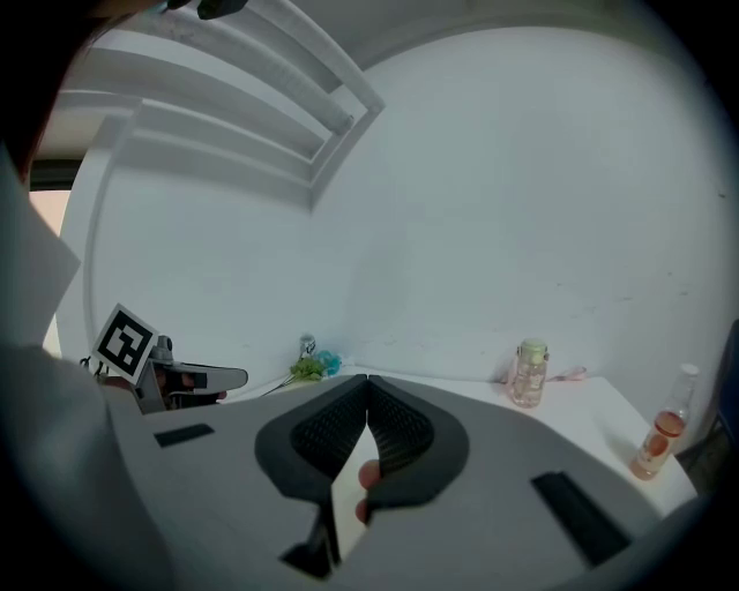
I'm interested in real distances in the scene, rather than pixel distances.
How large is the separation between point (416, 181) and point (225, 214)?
29.85 inches

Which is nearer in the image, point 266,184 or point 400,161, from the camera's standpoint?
point 400,161

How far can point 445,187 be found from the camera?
54.2 centimetres

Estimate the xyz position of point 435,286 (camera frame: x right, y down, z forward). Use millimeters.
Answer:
(229, -16, 591)

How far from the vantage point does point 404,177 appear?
617mm

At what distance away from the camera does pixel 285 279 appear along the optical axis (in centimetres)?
76.2

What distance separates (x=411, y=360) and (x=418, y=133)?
93.5cm

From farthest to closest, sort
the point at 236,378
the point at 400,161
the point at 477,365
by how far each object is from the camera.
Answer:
the point at 400,161
the point at 477,365
the point at 236,378

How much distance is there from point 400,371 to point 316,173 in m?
1.120

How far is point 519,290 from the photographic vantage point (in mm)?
447

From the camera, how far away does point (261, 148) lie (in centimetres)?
64.8

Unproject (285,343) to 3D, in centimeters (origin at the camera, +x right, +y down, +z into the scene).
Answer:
(-38.4, 23.6, 72.8)

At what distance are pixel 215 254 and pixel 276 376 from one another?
0.556 meters

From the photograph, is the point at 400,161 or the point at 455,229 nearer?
the point at 455,229

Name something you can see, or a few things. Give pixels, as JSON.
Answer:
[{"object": "slim bottle", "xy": [662, 433]}, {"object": "pale green cap", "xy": [532, 348]}]

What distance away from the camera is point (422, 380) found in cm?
60.0

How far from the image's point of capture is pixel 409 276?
64.0 centimetres

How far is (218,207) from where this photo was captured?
0.515 m
